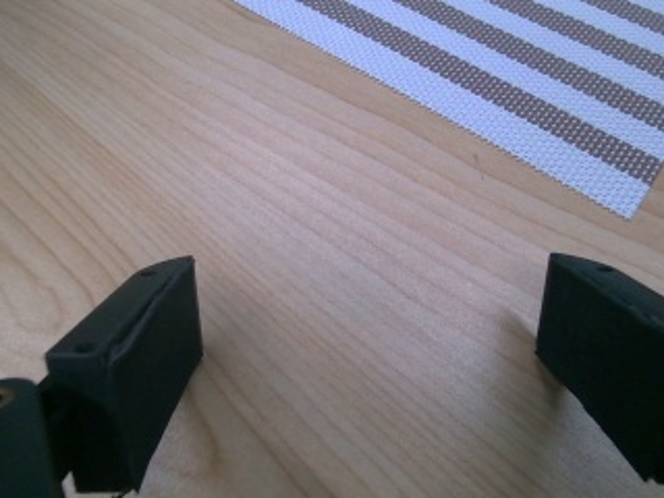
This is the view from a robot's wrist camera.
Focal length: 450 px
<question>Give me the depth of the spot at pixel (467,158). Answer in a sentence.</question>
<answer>I'd estimate 131 millimetres.</answer>
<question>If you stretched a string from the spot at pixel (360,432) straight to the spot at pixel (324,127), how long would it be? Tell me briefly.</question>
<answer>approx 86 millimetres</answer>
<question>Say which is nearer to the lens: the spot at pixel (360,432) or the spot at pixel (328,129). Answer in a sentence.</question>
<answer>The closer one is the spot at pixel (360,432).</answer>
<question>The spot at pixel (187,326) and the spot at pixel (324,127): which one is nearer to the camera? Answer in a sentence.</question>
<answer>It looks like the spot at pixel (187,326) is nearer.</answer>
